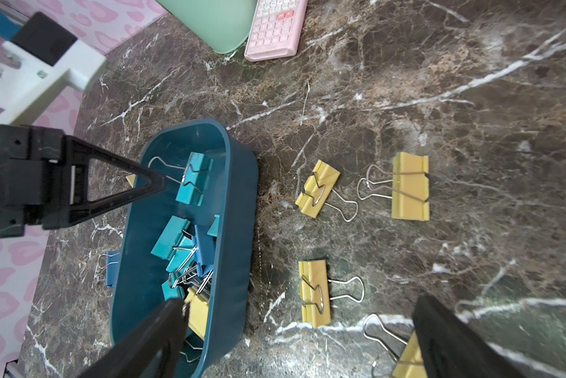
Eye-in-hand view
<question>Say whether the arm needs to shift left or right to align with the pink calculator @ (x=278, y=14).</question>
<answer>left</answer>
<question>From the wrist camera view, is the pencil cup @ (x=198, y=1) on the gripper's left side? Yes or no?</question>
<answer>yes</answer>
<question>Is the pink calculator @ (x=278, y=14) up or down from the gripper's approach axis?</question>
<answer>up</answer>
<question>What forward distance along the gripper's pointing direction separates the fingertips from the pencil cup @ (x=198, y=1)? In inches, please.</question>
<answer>11.7 in</answer>
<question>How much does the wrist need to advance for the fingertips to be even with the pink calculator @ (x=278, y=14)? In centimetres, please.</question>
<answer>30.2 cm</answer>
